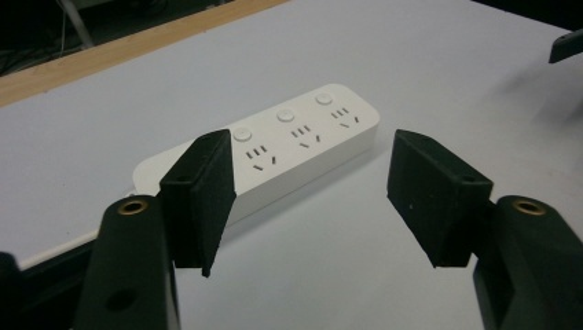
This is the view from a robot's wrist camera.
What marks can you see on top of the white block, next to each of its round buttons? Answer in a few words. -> Groups of dark slots
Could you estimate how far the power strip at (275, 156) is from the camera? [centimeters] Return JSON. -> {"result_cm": 23.1}
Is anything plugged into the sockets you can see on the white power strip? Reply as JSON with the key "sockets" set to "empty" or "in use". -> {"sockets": "empty"}
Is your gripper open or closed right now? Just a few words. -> It's open
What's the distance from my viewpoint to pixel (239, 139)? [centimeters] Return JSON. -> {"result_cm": 23.8}
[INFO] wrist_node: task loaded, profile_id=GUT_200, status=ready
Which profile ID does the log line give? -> The log line gives the profile ID as GUT_200.
